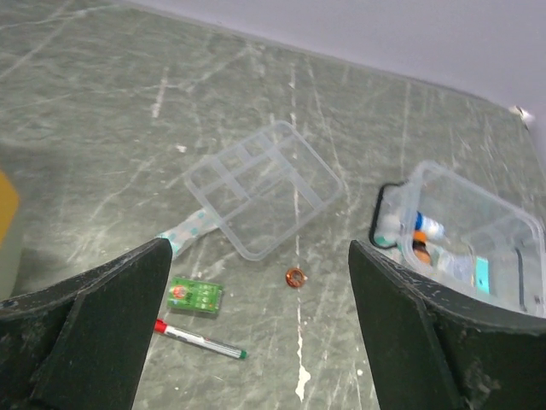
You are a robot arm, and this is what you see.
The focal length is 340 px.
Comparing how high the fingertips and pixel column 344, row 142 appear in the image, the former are lower.
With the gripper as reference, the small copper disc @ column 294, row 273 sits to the right.
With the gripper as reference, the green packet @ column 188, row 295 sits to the left.
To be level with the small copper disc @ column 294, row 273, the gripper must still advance 14.6 cm.
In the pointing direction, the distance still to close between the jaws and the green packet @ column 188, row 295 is 9.1 cm.
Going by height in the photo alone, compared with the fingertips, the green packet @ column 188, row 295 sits lower.
